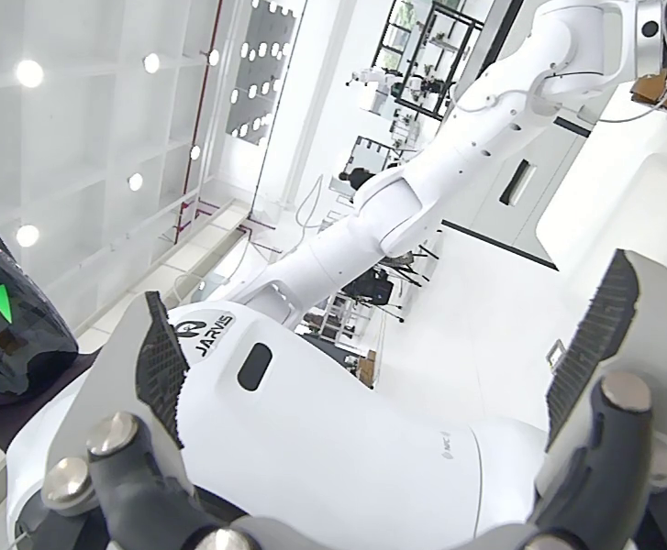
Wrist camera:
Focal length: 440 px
### Now determine: the point at 10,87 or the point at 233,58, which is farther from the camera?
Options: the point at 10,87 | the point at 233,58
the point at 233,58

### depth from camera for the point at 407,18
Options: 5.7m | 3.2m
5.7m

### For this photo, is the point at 375,33 or the point at 383,368 closer to the camera?
Options: the point at 375,33 | the point at 383,368
the point at 383,368

### how far away is the point at 383,368 from the point at 89,112
Options: 11.6m | 6.8m | 2.4m | 4.0m
4.0m

### Which is closest to the camera between the point at 89,112 and the point at 567,54?
Options: the point at 89,112 | the point at 567,54
the point at 567,54

### Determine the distance from the point at 407,18 to the point at 375,33.
Options: 0.2m | 0.5m | 0.3m
0.5m

### Estimate how far the point at 567,54 lies from the point at 10,87 in the physical scene.
Options: 9.9m | 3.2m | 4.6m | 6.8m
4.6m

